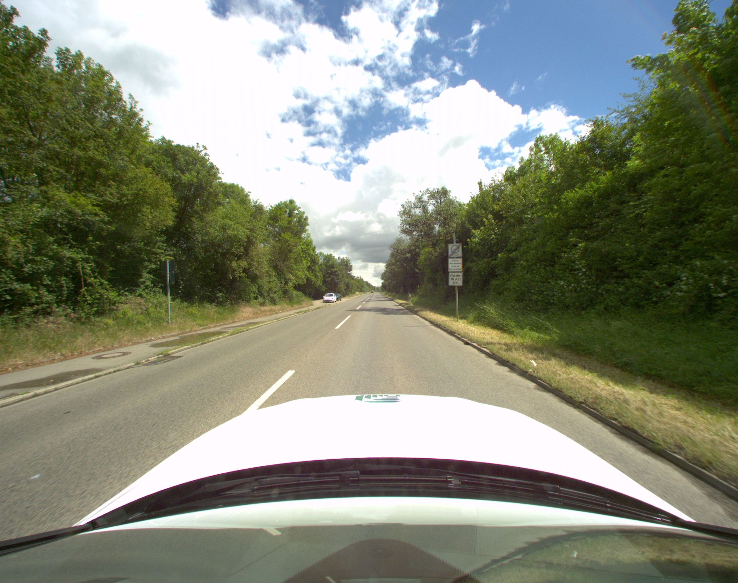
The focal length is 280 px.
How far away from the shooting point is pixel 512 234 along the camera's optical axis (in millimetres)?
15837

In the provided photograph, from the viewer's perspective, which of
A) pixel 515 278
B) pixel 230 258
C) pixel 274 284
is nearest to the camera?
pixel 515 278

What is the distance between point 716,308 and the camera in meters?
5.74

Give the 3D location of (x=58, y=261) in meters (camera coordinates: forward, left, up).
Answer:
(9.15, 10.45, 0.92)

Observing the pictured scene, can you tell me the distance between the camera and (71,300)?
9975 mm

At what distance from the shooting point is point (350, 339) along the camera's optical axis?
868 centimetres

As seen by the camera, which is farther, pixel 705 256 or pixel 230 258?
pixel 230 258

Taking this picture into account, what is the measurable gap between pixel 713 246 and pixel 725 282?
47.7 inches

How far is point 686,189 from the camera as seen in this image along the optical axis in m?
5.99

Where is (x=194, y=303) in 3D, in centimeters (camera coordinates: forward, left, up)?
(1561, 1018, -74)

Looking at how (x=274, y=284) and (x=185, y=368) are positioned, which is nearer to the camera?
(x=185, y=368)

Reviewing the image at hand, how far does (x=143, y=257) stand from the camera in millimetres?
12485

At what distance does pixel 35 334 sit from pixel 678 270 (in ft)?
54.8

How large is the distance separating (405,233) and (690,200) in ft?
53.3

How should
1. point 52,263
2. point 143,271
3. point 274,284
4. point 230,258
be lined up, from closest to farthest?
1. point 52,263
2. point 143,271
3. point 230,258
4. point 274,284

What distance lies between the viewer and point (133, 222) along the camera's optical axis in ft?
34.8

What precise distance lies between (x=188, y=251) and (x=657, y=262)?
1943 cm

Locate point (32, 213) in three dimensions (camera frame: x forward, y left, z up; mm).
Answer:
(7884, 9757, 2165)

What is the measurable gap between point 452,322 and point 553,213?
6629mm

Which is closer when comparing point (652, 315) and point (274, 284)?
point (652, 315)

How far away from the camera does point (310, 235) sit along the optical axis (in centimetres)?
3094

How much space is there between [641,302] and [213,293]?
66.5ft

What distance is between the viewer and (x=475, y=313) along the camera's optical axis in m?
14.2
